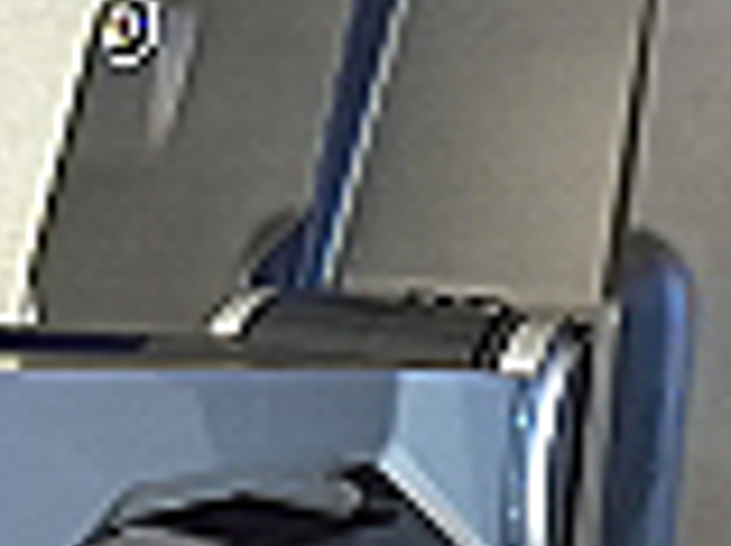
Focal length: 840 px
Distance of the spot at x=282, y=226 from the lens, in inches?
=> ~20.2 inches.
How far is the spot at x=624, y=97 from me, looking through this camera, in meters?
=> ~0.463 meters.
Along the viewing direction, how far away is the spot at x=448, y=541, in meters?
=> ~0.308 meters.
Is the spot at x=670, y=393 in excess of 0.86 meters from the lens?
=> Nope.
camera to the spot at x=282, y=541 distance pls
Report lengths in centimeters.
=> ~26.2 centimeters.
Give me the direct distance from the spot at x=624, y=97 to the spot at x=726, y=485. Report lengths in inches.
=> ~8.7 inches.
